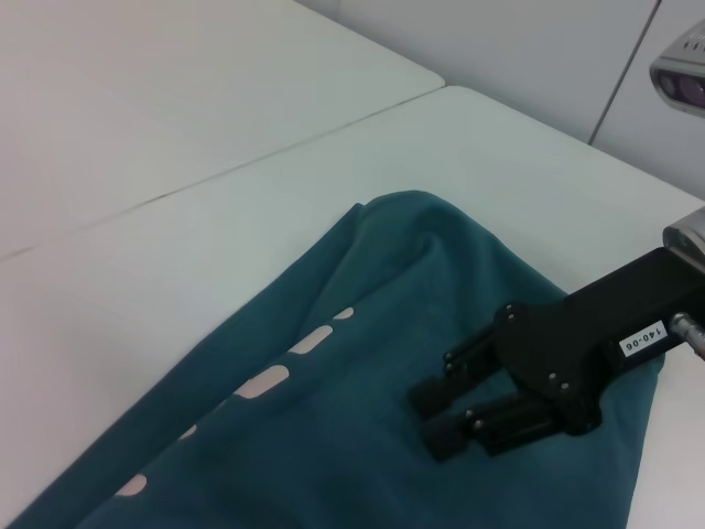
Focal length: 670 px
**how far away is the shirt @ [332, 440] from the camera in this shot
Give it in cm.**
36.5

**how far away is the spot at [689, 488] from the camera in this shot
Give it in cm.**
40.2

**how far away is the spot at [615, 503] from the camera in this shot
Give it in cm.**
37.7

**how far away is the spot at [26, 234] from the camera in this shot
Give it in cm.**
45.7

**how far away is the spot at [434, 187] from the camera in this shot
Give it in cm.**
63.2

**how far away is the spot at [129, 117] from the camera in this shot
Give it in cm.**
60.9

